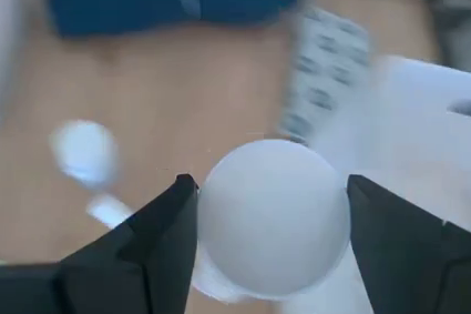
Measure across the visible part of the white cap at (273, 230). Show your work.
Physical span ≈ 4.3 cm
Opposite edges: (273, 139), (273, 295)
Span in pixels = 295 - 139 = 156 px
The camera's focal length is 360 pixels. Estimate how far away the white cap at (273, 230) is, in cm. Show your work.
Distance = focal length · physical span / span in pixels = 360 · 4.3 / 156 = 9.9 cm
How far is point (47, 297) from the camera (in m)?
0.033
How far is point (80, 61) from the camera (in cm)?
43.6
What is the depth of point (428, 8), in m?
0.614
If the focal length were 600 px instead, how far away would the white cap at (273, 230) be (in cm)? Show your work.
Distance = focal length · physical span / span in pixels = 600 · 4.3 / 156 = 16.5 cm
